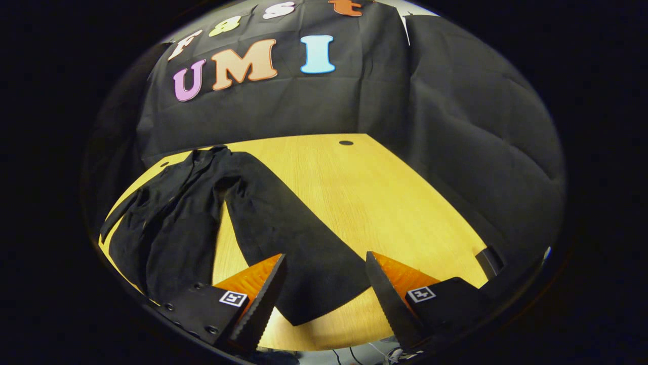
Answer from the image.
(1) What's the difference between how far point (297, 220) is and how far point (311, 255) is from the camera? Tell me briefly.
Solution: Something like 5.7 cm.
(2) how far is point (198, 239) from the table at (385, 203) in real life
Tell me briefly.
Solution: Estimated: 36.0 cm.
(3) I'd like the distance from the camera to the table at (385, 203). Tell me briefly.
Solution: About 30.9 cm from the camera.
(4) Quick sanity check: point (270, 79) more than 25 cm out from the camera? (yes/no)
Solution: yes
(5) How far from the camera would you say point (198, 239) is? Tell me briefly.
Solution: I'd estimate 22.7 cm.
(6) Point (327, 307) or point (255, 244): which one is nearer the camera? Tell me briefly.
Solution: That would be point (327, 307).
(7) I'd like the distance from the camera to point (395, 203). Tell me briefly.
Solution: I'd say 30.7 cm.
